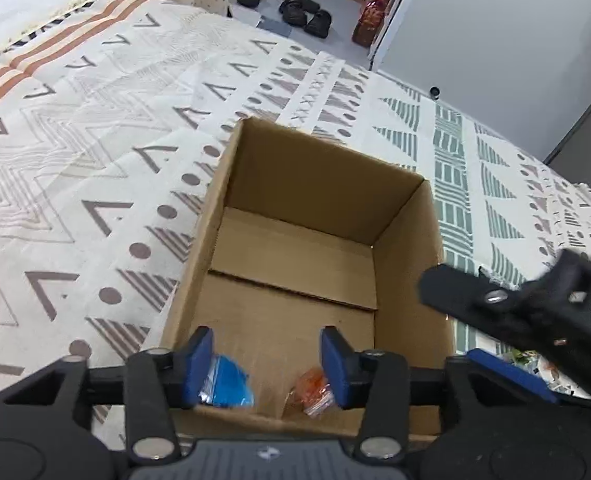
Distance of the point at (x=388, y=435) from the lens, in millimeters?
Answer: 64 mm
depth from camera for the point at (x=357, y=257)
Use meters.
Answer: 0.334 m
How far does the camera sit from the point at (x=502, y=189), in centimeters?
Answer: 51.4 cm
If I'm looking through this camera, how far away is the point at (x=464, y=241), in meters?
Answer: 0.414 m
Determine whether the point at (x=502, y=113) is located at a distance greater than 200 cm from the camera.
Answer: no
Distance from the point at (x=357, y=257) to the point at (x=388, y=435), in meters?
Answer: 0.273 m
